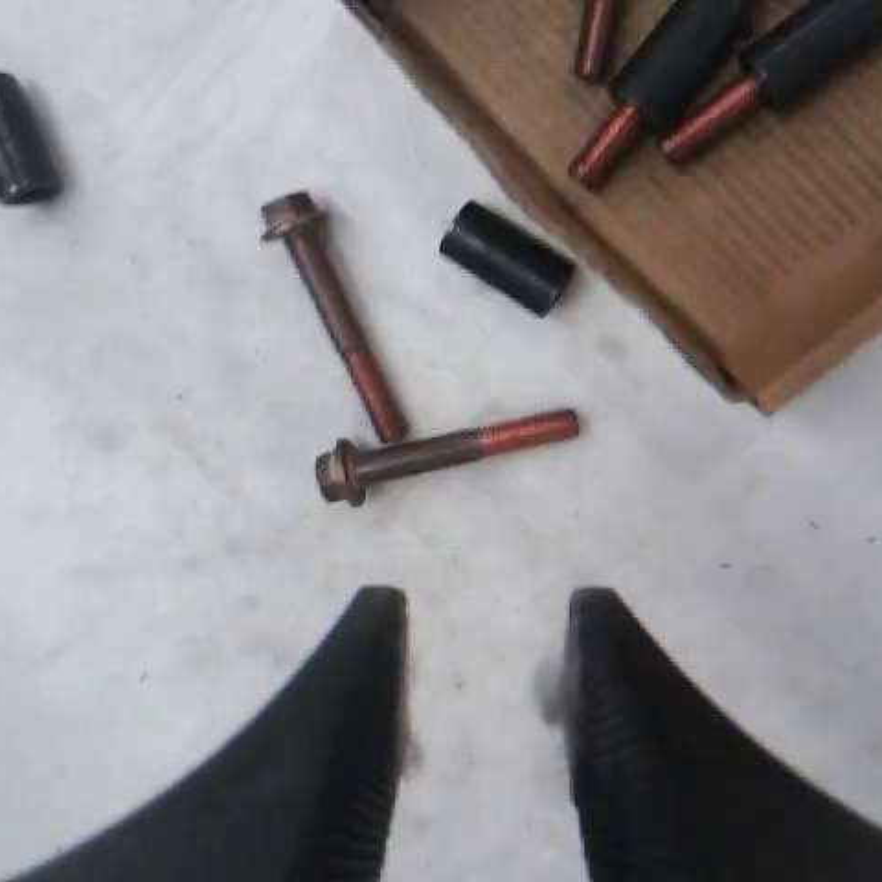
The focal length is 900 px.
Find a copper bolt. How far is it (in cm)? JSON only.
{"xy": [293, 219], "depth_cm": 24.1}
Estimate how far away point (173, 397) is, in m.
0.268
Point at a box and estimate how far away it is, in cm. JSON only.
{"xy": [770, 256], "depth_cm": 23.9}
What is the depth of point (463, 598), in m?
0.266
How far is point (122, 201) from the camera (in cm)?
26.2
